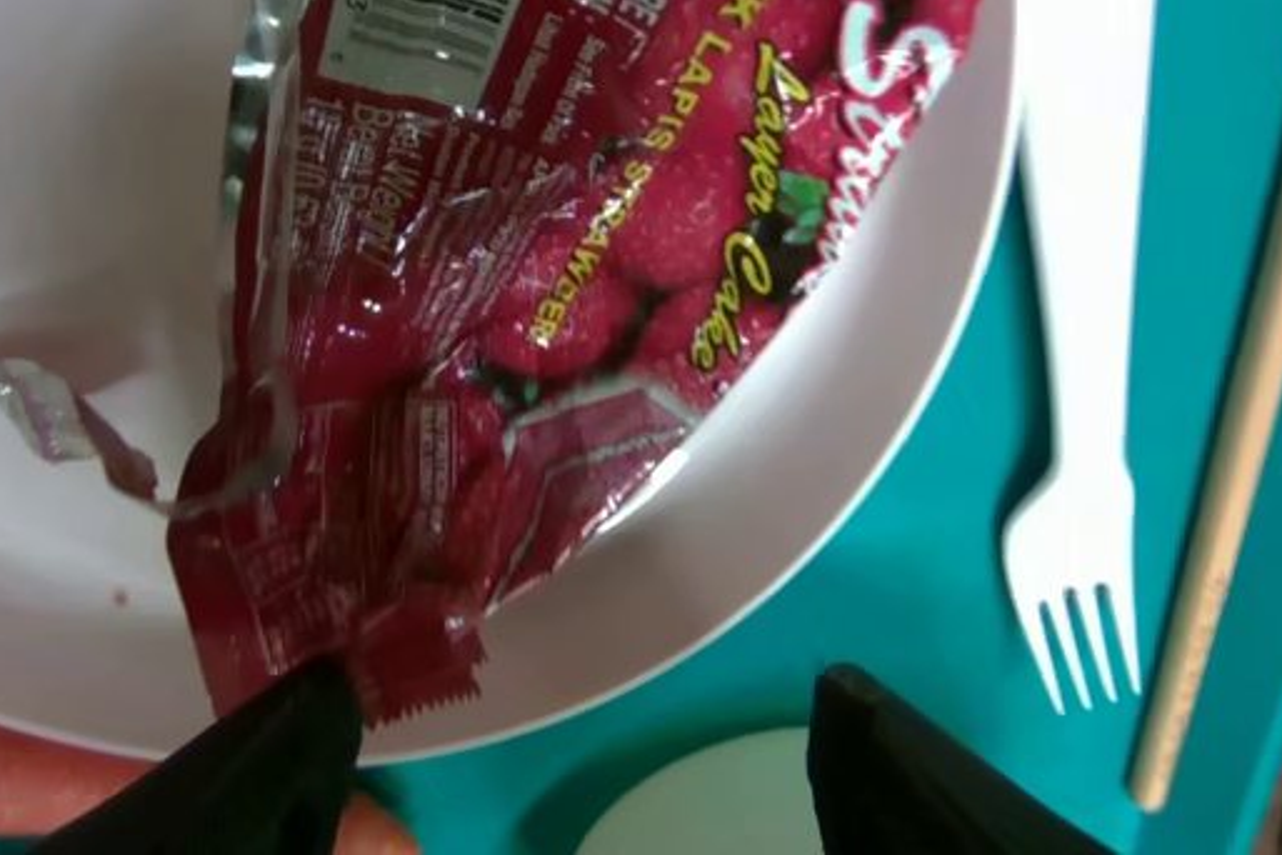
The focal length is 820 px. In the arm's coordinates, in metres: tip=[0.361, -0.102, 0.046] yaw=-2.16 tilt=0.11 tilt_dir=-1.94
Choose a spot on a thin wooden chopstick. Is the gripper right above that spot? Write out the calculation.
Thin wooden chopstick: pixel (1260, 383)
Where the gripper would land: (551, 486)
Gap right in the picture ≈ 0.127 m
Gap up in the picture ≈ 0.015 m
Picture right, in the arm's axes = (cos(yaw), sin(yaw)) = (cos(-2.16), sin(-2.16)) = (-0.556, -0.831)
Picture up, in the arm's axes = (-sin(yaw), cos(yaw)) = (0.831, -0.556)
Move = gap right × picture right + gap up × picture up = 0.127 × (-0.556, -0.831) + 0.015 × (0.831, -0.556) = (-0.058, -0.114) m
Target = tip + move = (0.361, -0.102) + (-0.058, -0.114) = (0.303, -0.216) m
Distance to move = √((-0.058)² + (-0.114)²) = 0.128 m
Lined up (within 0.02 m)? 0.128 ≥ 0.02, so no
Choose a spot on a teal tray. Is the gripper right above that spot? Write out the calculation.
Teal tray: pixel (913, 531)
Where the gripper would land: (551, 486)
Gap right in the picture ≈ 0.069 m
Gap up in the picture ≈ -0.015 m
Picture right, in the arm's axes = (cos(yaw), sin(yaw)) = (cos(-2.16), sin(-2.16)) = (-0.556, -0.831)
Picture up, in the arm's axes = (-sin(yaw), cos(yaw)) = (0.831, -0.556)
Move = gap right × picture right + gap up × picture up = 0.069 × (-0.556, -0.831) + (-0.015) × (0.831, -0.556) = (-0.051, -0.049) m
Target = tip + move = (0.361, -0.102) + (-0.051, -0.049) = (0.310, -0.151) m
Distance to move = √((-0.051)² + (-0.049)²) = 0.071 m
Lined up (within 0.02 m)? 0.071 ≥ 0.02, so no
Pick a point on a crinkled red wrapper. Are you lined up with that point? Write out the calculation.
Crinkled red wrapper: pixel (533, 331)
Where the gripper would land: (551, 486)
Gap right in the picture ≈ -0.003 m
Gap up in the picture ≈ 0.039 m
Picture right, in the arm's axes = (cos(yaw), sin(yaw)) = (cos(-2.16), sin(-2.16)) = (-0.556, -0.831)
Picture up, in the arm's axes = (-sin(yaw), cos(yaw)) = (0.831, -0.556)
Move = gap right × picture right + gap up × picture up = -0.003 × (-0.556, -0.831) + 0.039 × (0.831, -0.556) = (0.034, -0.019) m
Target = tip + move = (0.361, -0.102) + (0.034, -0.019) = (0.395, -0.121) m
Distance to move = √(0.034² + (-0.019)²) = 0.039 m
Lined up (within 0.02 m)? 0.039 ≥ 0.02, so no
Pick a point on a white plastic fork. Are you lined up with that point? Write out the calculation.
White plastic fork: pixel (1085, 331)
Where the gripper would land: (551, 486)
Gap right in the picture ≈ 0.086 m
Gap up in the picture ≈ 0.028 m
Picture right, in the arm's axes = (cos(yaw), sin(yaw)) = (cos(-2.16), sin(-2.16)) = (-0.556, -0.831)
Picture up, in the arm's axes = (-sin(yaw), cos(yaw)) = (0.831, -0.556)
Move = gap right × picture right + gap up × picture up = 0.086 × (-0.556, -0.831) + 0.028 × (0.831, -0.556) = (-0.025, -0.087) m
Target = tip + move = (0.361, -0.102) + (-0.025, -0.087) = (0.336, -0.189) m
Distance to move = √((-0.025)² + (-0.087)²) = 0.091 m
Lined up (within 0.02 m)? 0.091 ≥ 0.02, so no
